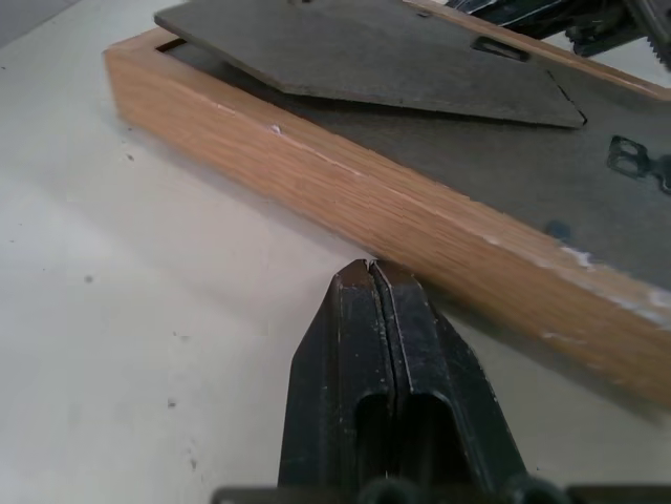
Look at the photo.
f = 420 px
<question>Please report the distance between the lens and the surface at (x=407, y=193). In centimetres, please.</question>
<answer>8.7</answer>
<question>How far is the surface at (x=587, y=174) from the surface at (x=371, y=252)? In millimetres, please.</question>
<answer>61</answer>
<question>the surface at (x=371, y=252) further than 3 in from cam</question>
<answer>yes</answer>
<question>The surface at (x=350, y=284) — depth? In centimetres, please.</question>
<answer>8.0</answer>
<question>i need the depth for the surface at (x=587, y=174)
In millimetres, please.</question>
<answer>108</answer>
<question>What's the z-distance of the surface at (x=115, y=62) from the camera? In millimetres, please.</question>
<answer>107</answer>
